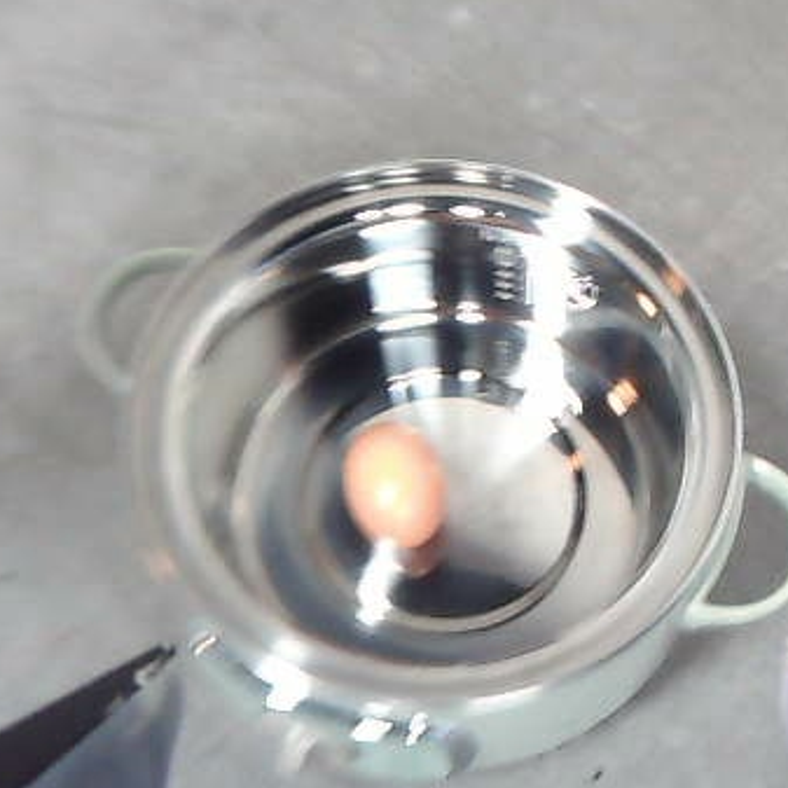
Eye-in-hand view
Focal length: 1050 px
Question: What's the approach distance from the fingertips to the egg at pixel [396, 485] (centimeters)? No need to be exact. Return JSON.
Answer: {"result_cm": 29}

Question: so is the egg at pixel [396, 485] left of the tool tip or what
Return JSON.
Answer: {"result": true}

